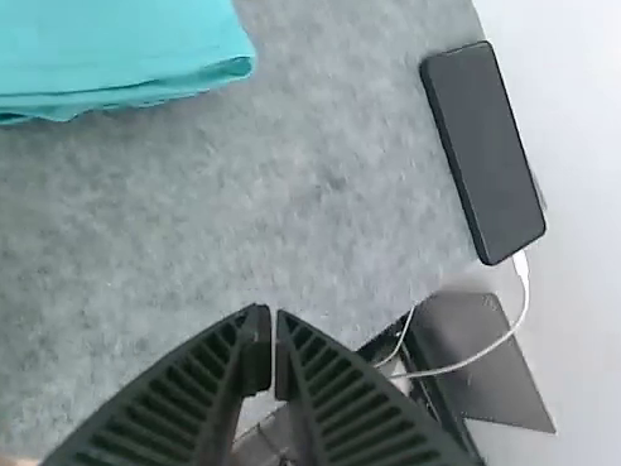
* **depth of point (272, 43) (cm):** 35
* **closest to lens, point (221, 344) or point (505, 369):** point (221, 344)
* **point (475, 30) depth (cm):** 46
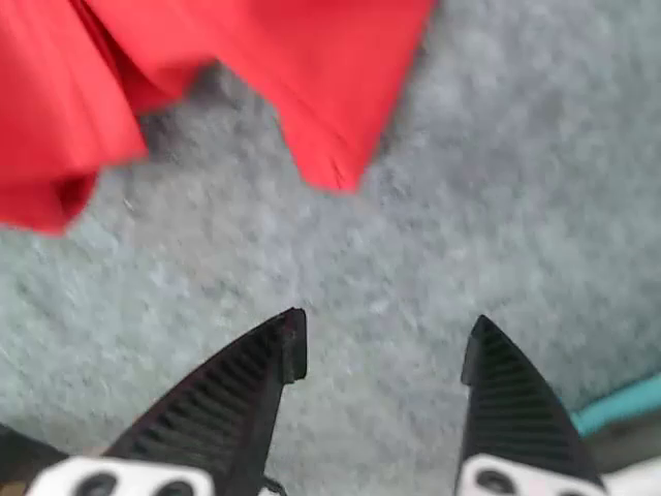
* **depth of point (342, 79) (cm):** 12
* **closest to lens, point (359, 378) or point (67, 29):** point (67, 29)
* **point (86, 268) depth (cm):** 19
